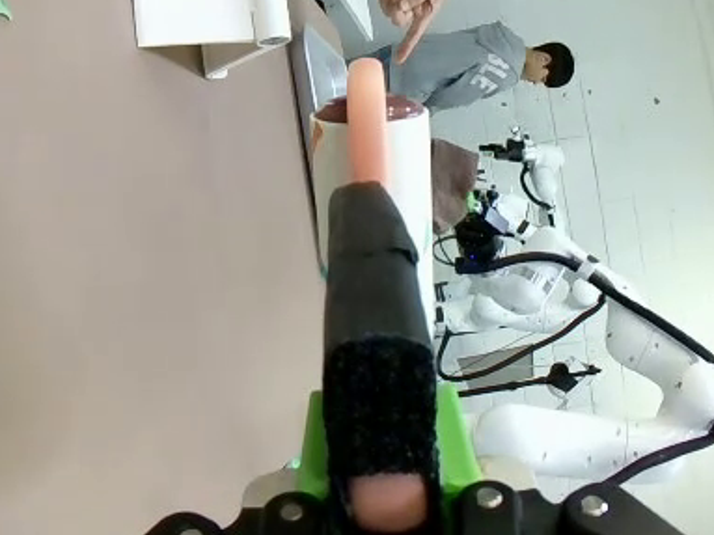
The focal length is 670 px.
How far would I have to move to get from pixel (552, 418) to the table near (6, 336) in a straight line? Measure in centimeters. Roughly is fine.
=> ~91 centimeters
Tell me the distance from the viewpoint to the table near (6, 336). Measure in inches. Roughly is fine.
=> ~11 inches
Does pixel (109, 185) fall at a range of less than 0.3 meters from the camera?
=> no
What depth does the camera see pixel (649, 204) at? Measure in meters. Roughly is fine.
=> ~4.02 meters
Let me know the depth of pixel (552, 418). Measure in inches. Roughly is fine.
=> ~40 inches
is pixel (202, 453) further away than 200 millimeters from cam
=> yes
